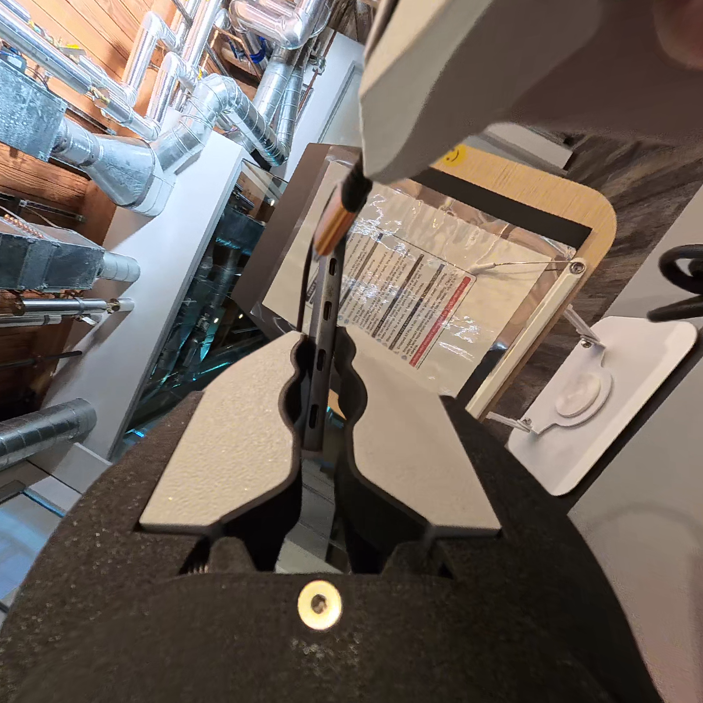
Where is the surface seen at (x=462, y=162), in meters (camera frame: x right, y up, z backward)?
(0.121, 0.210, -0.407)

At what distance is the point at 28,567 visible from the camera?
232.7cm

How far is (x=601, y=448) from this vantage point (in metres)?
0.389

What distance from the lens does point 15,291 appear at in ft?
6.028

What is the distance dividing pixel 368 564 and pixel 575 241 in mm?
362

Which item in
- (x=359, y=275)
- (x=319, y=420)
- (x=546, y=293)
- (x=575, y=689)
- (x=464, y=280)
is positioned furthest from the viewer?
(x=359, y=275)

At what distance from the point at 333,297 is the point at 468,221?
32.0 cm

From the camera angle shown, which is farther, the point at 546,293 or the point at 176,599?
the point at 546,293

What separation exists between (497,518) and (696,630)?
0.991 feet

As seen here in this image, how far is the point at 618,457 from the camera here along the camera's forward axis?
0.371 meters

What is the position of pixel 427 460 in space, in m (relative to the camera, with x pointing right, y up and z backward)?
(0.016, -0.023, -0.077)

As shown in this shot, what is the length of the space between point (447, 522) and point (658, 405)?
41.0cm

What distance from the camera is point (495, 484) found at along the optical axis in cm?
7.3

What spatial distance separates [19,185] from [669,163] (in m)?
3.928

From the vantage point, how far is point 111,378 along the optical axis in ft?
9.544

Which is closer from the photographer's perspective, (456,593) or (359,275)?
(456,593)

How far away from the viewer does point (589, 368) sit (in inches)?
18.71

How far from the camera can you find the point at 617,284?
1.872 m

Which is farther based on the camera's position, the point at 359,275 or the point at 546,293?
the point at 359,275

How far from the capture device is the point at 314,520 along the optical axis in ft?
14.220

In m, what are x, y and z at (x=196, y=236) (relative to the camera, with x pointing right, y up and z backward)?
(-1.228, 0.903, -2.687)

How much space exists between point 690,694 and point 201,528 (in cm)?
33.7

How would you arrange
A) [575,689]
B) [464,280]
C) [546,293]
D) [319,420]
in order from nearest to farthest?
[575,689] < [319,420] < [546,293] < [464,280]
